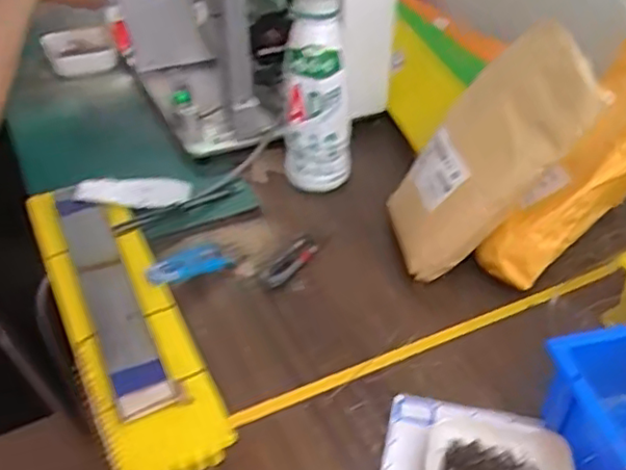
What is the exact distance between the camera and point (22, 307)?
746 mm

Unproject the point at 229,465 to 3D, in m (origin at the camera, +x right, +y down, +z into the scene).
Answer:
(-0.058, 0.161, 0.462)

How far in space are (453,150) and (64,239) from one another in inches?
14.13

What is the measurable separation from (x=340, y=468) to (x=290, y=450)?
0.126 feet

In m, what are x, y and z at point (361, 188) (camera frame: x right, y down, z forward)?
(0.052, -0.049, 0.718)

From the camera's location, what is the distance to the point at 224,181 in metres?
0.73

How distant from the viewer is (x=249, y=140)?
0.76 metres

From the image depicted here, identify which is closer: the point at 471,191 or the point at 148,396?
the point at 148,396

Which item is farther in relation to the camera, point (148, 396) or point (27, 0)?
point (27, 0)

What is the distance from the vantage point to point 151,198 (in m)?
0.69

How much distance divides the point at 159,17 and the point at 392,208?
0.43m

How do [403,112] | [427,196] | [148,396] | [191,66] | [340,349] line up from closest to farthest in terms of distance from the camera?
1. [148,396]
2. [340,349]
3. [427,196]
4. [403,112]
5. [191,66]

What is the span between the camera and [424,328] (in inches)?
22.07

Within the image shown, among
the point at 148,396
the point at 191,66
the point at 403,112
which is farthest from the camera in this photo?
the point at 191,66

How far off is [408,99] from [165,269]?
0.37 meters

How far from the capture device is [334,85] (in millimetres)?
645

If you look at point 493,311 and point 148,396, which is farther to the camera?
point 493,311

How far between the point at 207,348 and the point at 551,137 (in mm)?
329

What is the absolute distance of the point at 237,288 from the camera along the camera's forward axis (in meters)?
0.60

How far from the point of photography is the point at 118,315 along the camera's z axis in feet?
1.80

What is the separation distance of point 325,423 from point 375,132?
0.42 meters

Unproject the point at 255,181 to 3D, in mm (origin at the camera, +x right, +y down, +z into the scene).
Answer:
(-63, -58, 744)

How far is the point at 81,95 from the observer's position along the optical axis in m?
0.92
